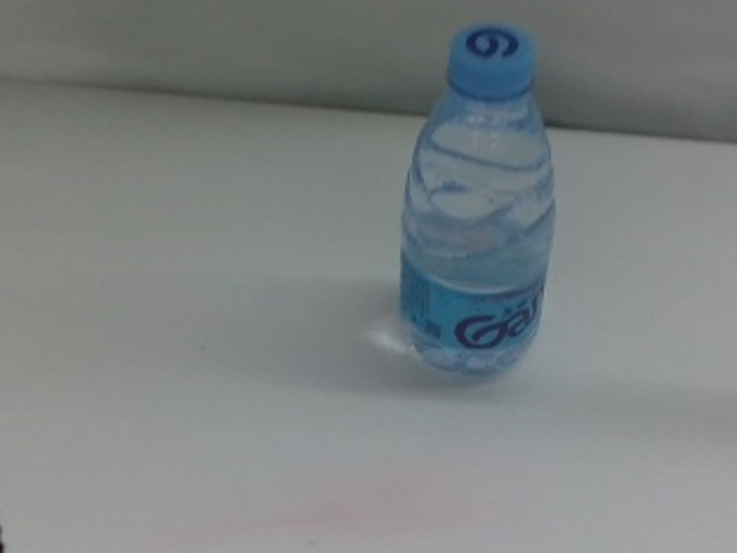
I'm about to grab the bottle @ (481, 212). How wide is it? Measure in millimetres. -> roughly 61 millimetres
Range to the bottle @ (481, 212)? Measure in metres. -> roughly 0.43 metres
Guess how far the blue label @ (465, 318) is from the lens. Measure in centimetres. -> roughly 46 centimetres
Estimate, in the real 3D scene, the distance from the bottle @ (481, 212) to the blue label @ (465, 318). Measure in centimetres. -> roughly 5 centimetres
